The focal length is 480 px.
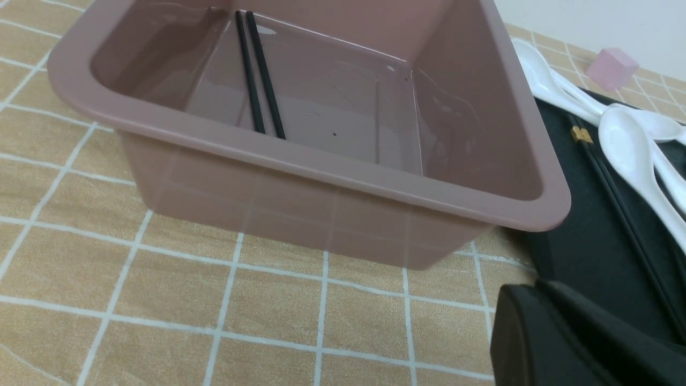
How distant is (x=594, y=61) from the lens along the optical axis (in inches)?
22.31

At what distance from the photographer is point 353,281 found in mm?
263

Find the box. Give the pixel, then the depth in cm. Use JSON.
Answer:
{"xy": [321, 161], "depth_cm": 18.4}

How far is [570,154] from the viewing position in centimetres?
42.3

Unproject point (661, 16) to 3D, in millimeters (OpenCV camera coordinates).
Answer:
(385, -223, 590)

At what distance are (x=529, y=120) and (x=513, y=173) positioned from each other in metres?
0.033

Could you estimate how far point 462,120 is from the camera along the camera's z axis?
1.056 ft

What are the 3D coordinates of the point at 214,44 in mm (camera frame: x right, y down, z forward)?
(-99, -117, 368)

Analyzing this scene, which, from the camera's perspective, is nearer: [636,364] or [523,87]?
[636,364]

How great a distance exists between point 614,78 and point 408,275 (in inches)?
16.91

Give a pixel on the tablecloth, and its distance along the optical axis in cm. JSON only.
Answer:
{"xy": [177, 300], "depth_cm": 22.4}

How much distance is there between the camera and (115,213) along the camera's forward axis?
245 mm

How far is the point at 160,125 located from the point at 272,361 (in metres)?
0.114

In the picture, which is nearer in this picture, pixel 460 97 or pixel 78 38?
pixel 78 38

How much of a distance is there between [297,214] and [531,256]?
0.166 metres

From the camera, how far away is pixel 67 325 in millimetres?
201

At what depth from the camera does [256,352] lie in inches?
8.63

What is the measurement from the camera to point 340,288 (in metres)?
0.256

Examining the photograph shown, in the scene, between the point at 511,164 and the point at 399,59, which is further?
the point at 399,59
